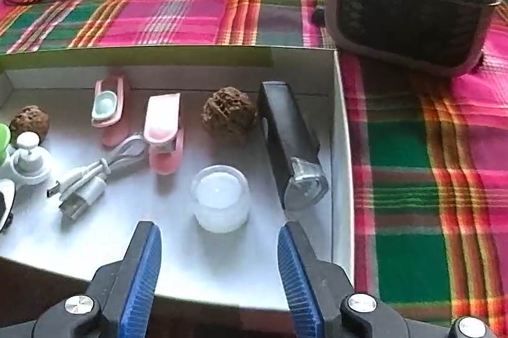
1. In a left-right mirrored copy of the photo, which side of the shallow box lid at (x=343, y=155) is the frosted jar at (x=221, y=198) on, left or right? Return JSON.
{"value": "right"}
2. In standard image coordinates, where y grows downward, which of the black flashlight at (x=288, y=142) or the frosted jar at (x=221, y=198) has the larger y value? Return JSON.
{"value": "the frosted jar"}
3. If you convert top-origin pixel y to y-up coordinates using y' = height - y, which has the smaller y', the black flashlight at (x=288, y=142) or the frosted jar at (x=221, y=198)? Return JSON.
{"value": "the frosted jar"}
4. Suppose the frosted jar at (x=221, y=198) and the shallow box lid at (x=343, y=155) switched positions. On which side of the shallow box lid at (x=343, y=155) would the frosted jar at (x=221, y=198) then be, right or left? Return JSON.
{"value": "right"}
